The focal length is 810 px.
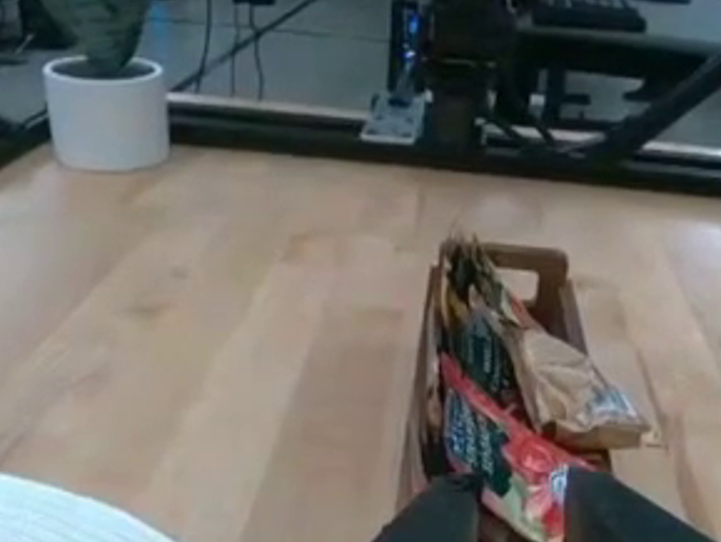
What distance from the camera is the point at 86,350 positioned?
1.460 feet

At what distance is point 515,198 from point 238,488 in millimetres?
421

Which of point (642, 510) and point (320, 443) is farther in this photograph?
point (320, 443)

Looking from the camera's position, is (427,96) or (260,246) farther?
(427,96)

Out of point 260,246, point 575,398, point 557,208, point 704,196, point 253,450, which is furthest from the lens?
point 704,196

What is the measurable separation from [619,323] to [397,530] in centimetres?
44.1

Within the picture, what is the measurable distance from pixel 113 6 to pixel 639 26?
75.2cm

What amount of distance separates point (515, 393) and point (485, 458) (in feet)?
0.182

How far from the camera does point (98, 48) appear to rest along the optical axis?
68.6 cm

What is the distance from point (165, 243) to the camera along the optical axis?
574mm

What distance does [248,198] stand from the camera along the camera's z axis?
661mm

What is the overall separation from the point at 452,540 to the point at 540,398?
0.741 ft

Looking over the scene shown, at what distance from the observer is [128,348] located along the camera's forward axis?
449mm

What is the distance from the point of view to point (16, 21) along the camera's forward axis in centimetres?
483.7

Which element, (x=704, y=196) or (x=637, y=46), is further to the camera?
(x=637, y=46)

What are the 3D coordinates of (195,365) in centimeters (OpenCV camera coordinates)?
(-8.6, 5.1, 43.5)

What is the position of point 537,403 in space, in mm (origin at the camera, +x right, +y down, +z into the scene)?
(66, 49, 295)

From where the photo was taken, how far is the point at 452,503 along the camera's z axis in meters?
0.090

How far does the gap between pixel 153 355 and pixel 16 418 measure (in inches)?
3.07

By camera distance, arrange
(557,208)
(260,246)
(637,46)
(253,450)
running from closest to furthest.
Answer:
(253,450)
(260,246)
(557,208)
(637,46)

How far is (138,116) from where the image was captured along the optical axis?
2.283 ft

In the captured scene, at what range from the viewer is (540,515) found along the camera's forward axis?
24.3cm

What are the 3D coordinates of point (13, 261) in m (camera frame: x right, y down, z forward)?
(-0.221, -0.005, 0.544)
